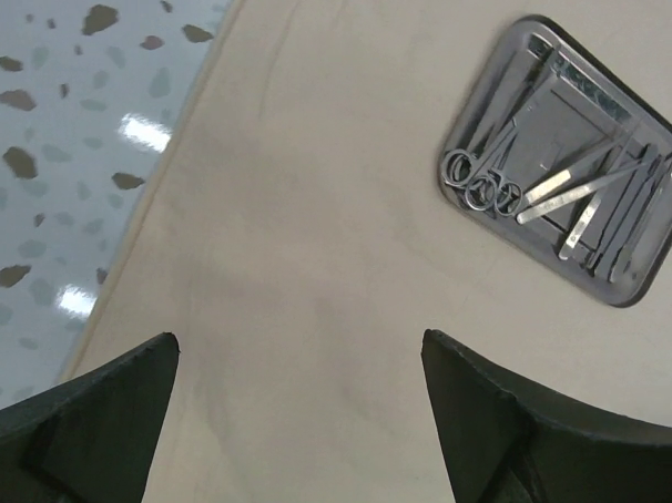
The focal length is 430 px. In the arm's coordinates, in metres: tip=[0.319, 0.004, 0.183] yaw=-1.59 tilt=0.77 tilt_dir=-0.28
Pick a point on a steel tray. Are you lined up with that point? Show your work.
Steel tray: pixel (561, 117)
Going straight down, the gripper lands at: (252, 275)
Gap right in the picture ≈ 0.257 m
Gap up in the picture ≈ 0.127 m
Picture right, in the arm's axes = (cos(yaw), sin(yaw)) = (cos(-1.59), sin(-1.59)) = (-0.019, -1.000)
Picture up, in the arm's axes = (-sin(yaw), cos(yaw)) = (1.000, -0.019)
Move = gap right × picture right + gap up × picture up = 0.257 × (-0.019, -1.000) + 0.127 × (1.000, -0.019) = (0.122, -0.259) m
New position = tip + move = (0.319, 0.004) + (0.122, -0.259) = (0.441, -0.255) m
Length of the move = √(0.122² + (-0.259)²) = 0.286 m
Lined up (within 0.02 m)? 0.286 ≥ 0.02, so no
